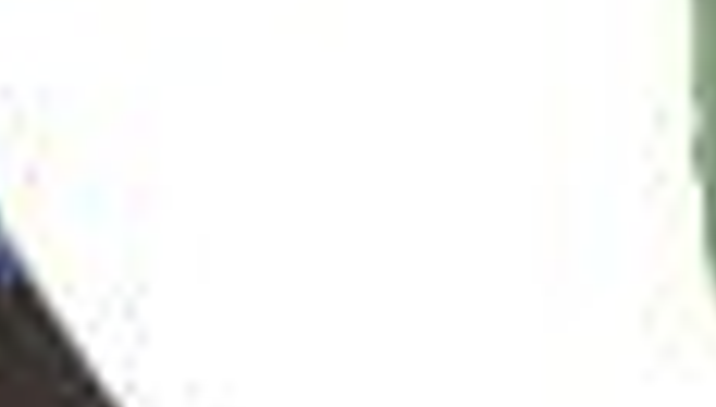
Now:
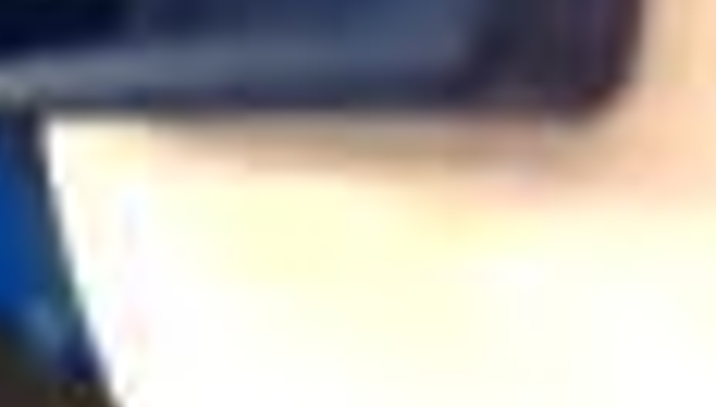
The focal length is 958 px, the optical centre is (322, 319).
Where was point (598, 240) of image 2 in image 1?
out of view
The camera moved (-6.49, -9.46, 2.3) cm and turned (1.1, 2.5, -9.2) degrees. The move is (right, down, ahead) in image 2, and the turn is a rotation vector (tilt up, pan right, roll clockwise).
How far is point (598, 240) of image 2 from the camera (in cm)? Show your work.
Match in image 1: out of view, so can't triangulate
Depth by eye ≈ 22.7 cm
